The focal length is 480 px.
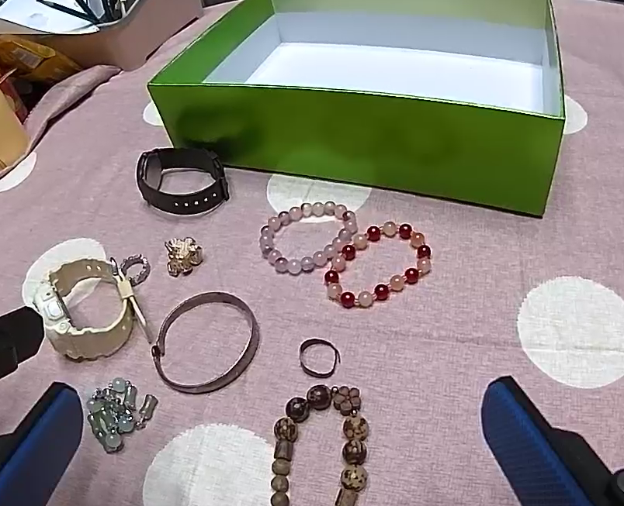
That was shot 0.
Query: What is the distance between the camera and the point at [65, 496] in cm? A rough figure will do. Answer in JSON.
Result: {"result_cm": 20}
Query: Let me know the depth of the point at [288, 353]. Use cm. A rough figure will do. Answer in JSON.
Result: {"result_cm": 24}
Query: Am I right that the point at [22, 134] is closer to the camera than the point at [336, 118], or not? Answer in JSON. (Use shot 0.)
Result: {"result": false}
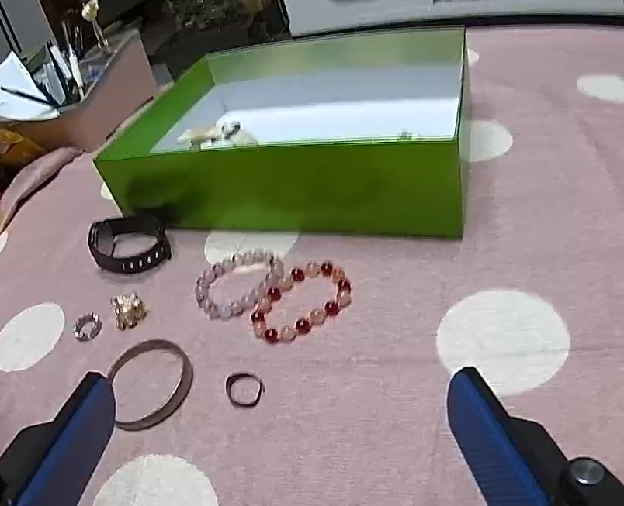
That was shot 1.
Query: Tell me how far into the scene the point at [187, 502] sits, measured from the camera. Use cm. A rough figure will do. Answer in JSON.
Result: {"result_cm": 20}
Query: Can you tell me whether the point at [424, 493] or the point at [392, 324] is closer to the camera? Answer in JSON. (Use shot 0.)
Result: {"result": "point at [424, 493]"}
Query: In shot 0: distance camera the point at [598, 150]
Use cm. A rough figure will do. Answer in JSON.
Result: {"result_cm": 30}
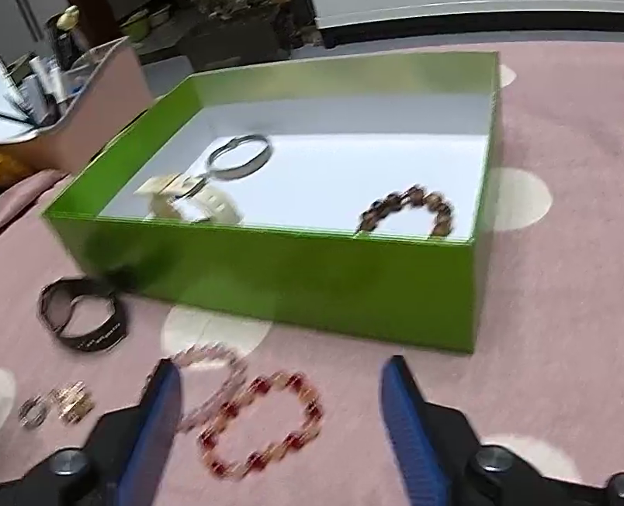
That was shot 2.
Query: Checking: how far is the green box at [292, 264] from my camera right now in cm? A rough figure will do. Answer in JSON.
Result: {"result_cm": 22}
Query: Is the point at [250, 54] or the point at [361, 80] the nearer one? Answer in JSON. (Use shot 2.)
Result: {"result": "point at [361, 80]"}
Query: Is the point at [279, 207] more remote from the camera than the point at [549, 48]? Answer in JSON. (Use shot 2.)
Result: {"result": false}
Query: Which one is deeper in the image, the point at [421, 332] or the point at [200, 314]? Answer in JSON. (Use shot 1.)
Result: {"result": "point at [200, 314]"}
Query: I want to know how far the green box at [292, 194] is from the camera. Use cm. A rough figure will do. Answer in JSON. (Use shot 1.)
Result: {"result_cm": 31}
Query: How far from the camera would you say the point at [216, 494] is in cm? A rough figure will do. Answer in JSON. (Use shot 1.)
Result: {"result_cm": 20}
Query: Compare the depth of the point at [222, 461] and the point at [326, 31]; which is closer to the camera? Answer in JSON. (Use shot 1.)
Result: {"result": "point at [222, 461]"}
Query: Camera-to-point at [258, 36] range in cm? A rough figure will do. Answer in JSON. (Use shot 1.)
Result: {"result_cm": 183}
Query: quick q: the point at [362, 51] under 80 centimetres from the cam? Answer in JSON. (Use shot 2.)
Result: {"result": false}
